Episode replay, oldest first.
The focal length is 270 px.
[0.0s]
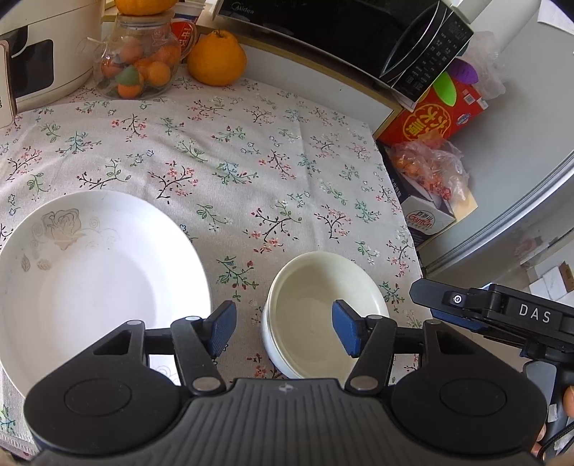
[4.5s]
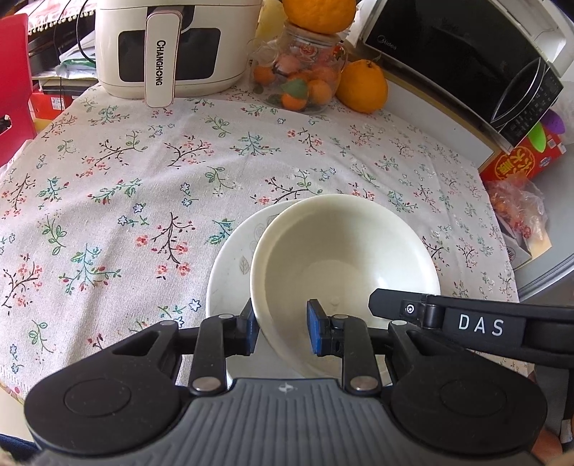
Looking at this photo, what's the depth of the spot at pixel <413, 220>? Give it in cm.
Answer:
31.5 centimeters
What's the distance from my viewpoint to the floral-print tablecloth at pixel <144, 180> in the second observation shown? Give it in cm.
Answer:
22.4 centimeters
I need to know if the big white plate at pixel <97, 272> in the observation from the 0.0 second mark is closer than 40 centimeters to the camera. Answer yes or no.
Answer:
yes
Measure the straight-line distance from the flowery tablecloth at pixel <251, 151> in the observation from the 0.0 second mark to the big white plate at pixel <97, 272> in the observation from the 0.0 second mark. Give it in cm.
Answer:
24.7 centimeters
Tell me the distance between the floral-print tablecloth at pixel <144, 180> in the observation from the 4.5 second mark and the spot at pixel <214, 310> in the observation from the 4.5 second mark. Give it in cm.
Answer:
15.4 centimeters
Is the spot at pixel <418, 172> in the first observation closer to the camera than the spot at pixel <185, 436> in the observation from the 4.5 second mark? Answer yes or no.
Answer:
no
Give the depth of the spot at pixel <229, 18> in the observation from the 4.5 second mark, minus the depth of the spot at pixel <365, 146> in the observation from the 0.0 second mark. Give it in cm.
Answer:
-26.5 centimeters
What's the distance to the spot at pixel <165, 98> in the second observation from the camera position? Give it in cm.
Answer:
24.3 centimeters
